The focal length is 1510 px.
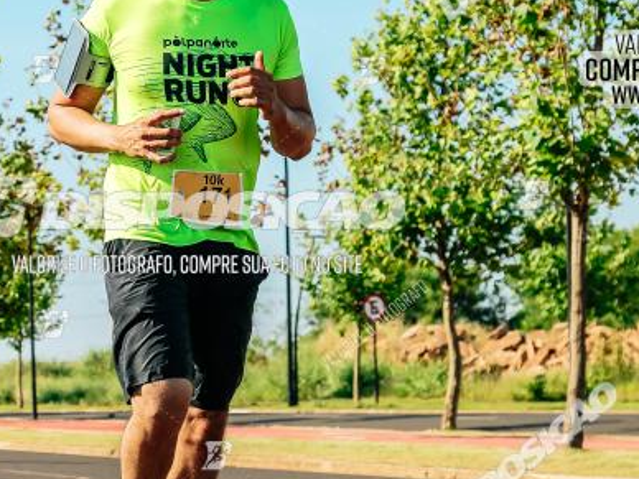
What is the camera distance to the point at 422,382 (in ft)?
164

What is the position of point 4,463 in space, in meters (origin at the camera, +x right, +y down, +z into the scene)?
(-3.59, 2.56, 17.06)

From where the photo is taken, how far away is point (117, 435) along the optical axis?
23.7m

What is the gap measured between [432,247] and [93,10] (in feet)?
78.1

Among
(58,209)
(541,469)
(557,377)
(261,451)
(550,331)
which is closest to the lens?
(541,469)

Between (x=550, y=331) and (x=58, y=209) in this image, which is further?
(x=550, y=331)

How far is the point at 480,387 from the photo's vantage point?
1956 inches

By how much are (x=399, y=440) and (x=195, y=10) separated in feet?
59.1

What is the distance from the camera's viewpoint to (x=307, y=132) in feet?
15.2

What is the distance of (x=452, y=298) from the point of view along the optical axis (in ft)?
93.7

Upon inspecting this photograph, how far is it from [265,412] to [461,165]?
1420cm

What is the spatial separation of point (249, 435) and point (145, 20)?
19.1 metres

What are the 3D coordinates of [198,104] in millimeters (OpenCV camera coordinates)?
(-354, -395, 4412)

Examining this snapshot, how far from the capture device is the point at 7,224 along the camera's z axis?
3203 centimetres

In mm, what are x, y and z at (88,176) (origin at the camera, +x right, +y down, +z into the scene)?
(-3532, -957, 22942)

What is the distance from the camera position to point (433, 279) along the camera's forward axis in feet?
262

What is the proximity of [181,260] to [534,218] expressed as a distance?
25.0 metres

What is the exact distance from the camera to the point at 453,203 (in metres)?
26.7

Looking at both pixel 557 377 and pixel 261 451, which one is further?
pixel 557 377

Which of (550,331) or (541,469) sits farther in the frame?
(550,331)

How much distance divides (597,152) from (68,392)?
143 ft

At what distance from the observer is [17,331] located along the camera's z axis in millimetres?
52115

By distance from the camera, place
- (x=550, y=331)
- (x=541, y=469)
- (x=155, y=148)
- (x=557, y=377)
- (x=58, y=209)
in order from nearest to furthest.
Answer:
(x=155, y=148), (x=541, y=469), (x=58, y=209), (x=557, y=377), (x=550, y=331)
